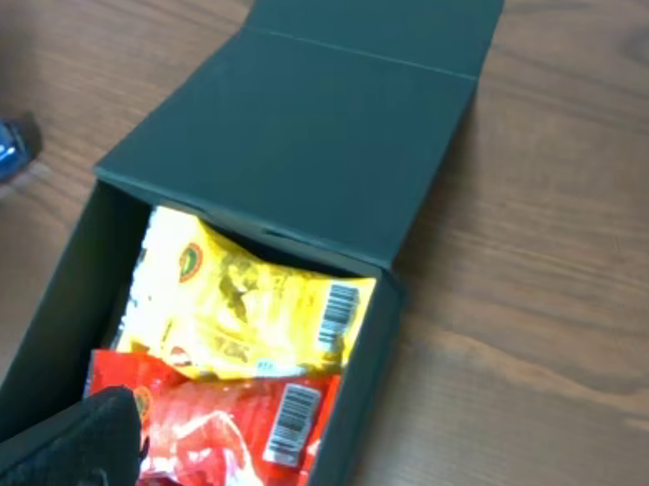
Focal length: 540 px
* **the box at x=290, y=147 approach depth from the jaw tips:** 26.8 centimeters
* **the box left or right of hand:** left
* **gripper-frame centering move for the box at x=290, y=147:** 6.9 centimeters to the left / 2.6 centimeters down
